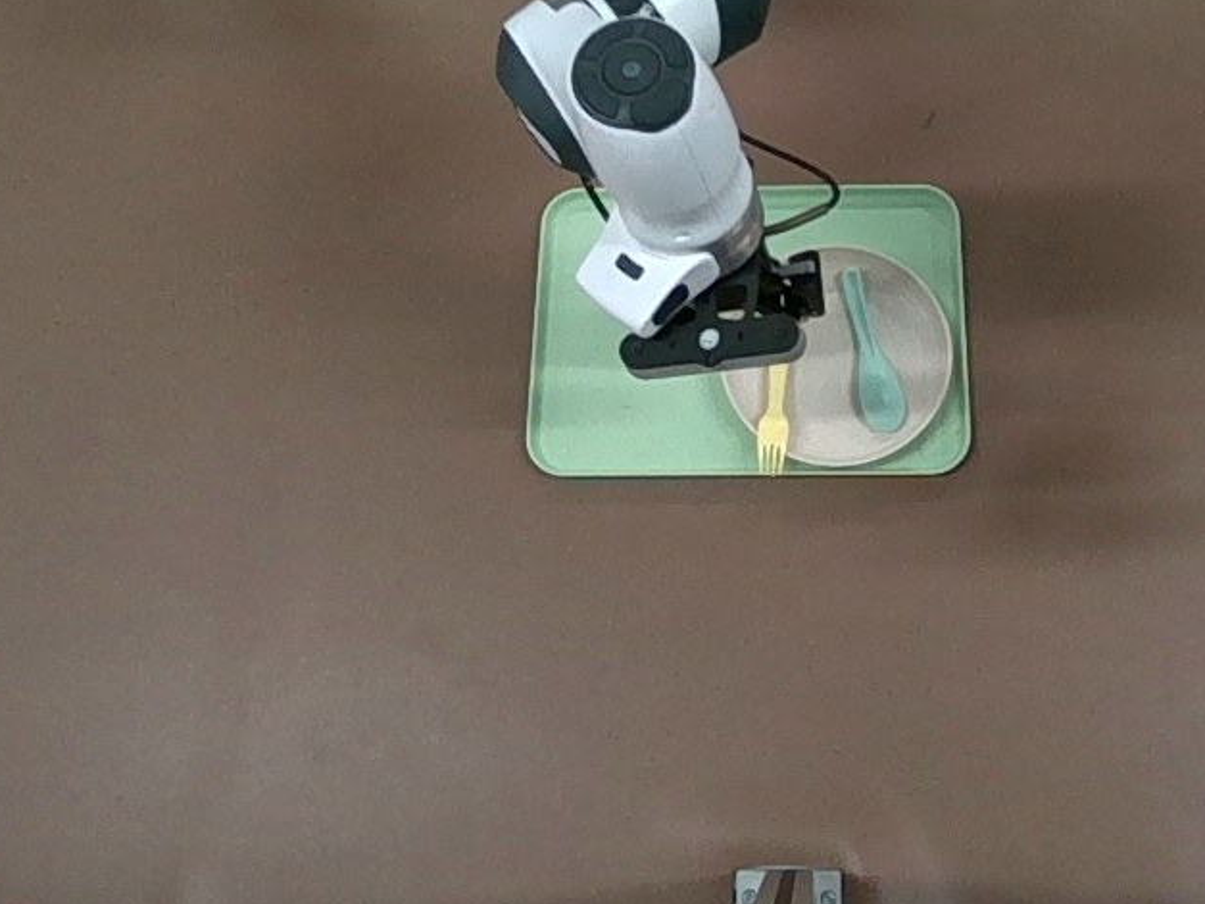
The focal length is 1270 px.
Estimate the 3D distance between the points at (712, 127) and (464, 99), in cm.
59.1
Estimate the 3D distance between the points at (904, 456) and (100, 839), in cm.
70.6
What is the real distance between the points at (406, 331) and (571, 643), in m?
0.32
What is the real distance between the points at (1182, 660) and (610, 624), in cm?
46.7
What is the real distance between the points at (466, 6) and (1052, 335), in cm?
65.5
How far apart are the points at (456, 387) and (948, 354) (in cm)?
43.4
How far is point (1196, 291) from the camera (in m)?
1.14
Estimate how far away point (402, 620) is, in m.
1.05
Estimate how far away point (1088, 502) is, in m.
1.07
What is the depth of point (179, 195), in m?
1.20
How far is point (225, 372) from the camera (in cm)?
113.2
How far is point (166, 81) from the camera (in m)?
1.24
